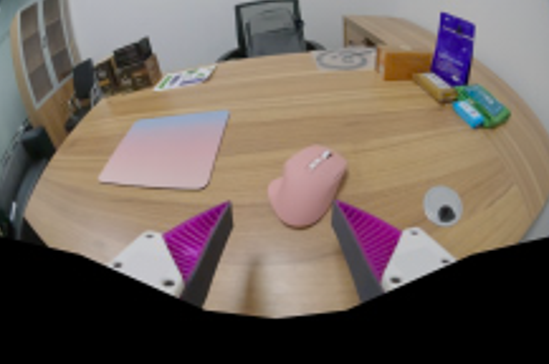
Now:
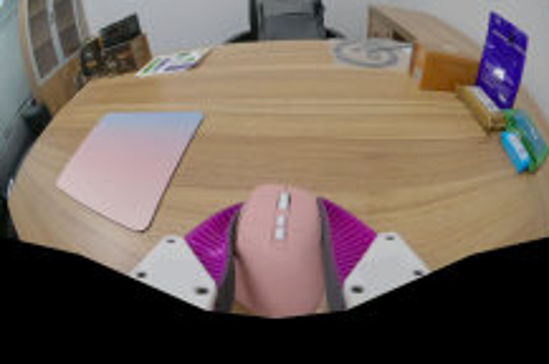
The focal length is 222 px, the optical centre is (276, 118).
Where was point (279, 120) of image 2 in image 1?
[285, 109]
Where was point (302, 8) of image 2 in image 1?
[284, 24]
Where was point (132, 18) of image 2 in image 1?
[145, 41]
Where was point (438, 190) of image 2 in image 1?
[400, 139]
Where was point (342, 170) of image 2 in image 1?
[333, 132]
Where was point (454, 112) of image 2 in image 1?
[411, 93]
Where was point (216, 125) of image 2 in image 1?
[240, 117]
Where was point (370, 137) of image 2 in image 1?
[348, 113]
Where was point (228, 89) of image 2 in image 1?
[242, 94]
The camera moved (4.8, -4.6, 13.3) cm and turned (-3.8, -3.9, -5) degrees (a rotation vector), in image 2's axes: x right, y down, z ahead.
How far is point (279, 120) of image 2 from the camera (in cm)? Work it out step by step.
Match in image 1: (285, 109)
Lens distortion: small
With the camera's turn undone = (285, 109) rotated by (3.8, 3.9, 5) degrees = (302, 96)
Disparity in y = 96 - 120 = -24 px
Pixels from centre = 96 - 118 = -22 px
Depth = (focal length · move down - pixels from centre · move ahead) / disparity = (222 · (-4.6) - (-22) · 13.3) / (-24) = (-1021.2 - (-292.6)) / (-24) = -728.6 / (-24) = 30.4 cm
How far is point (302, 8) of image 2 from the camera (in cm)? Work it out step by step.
Match in image 1: (284, 24)
Lens distortion: too large to triangulate
Depth by eye ≈ 104.6 cm
